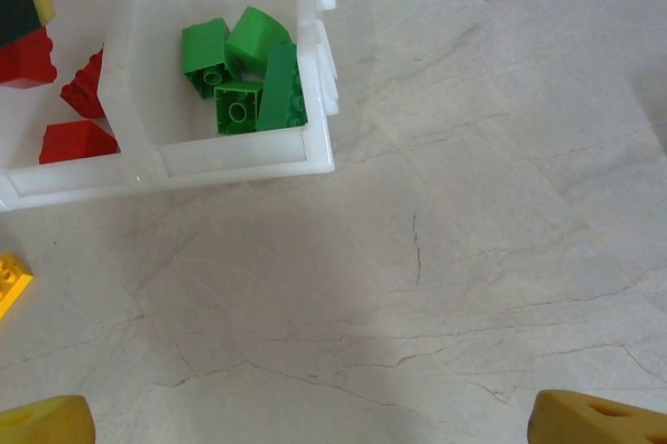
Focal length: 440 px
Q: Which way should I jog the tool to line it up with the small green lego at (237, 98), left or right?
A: left
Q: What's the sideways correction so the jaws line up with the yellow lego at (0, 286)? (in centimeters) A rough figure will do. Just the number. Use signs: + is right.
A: -23
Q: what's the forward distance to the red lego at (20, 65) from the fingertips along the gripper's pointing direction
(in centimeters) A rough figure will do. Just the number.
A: 18
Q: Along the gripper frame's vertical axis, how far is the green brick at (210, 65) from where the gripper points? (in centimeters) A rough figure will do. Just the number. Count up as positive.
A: 5
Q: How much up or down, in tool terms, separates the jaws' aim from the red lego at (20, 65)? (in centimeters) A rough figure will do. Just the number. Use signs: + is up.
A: 6
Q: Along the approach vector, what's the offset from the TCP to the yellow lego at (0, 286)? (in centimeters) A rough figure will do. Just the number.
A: 21
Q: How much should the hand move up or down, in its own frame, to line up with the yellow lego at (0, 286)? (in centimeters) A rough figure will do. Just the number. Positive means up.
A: -9
